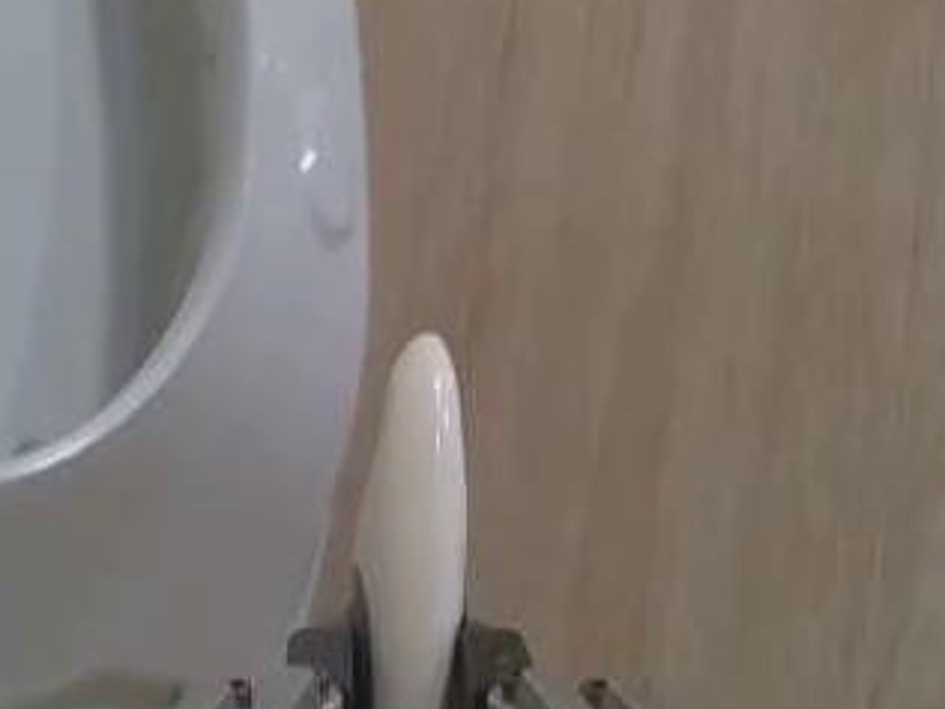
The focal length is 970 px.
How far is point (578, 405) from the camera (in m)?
0.70
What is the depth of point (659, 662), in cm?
62.5
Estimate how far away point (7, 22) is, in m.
0.38
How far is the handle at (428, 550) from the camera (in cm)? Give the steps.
Physical size ≈ 2.2 cm
Edges: (357, 550), (468, 550)
Apparent size = 468 - 357 = 111 px
Depth = focal length * physical size / apparent size = 970 * 2.2 / 111 = 19.2 cm
